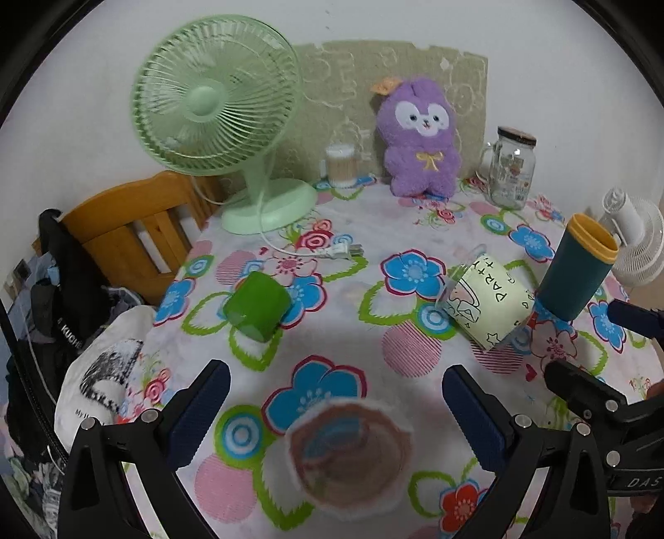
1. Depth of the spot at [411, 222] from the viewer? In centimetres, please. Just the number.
34.7
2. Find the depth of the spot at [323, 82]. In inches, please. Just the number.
13.4
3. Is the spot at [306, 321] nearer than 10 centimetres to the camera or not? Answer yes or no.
No.
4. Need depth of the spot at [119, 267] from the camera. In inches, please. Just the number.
22.7
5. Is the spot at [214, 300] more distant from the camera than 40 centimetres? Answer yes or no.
No.
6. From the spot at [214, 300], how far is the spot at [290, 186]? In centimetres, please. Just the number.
25.4
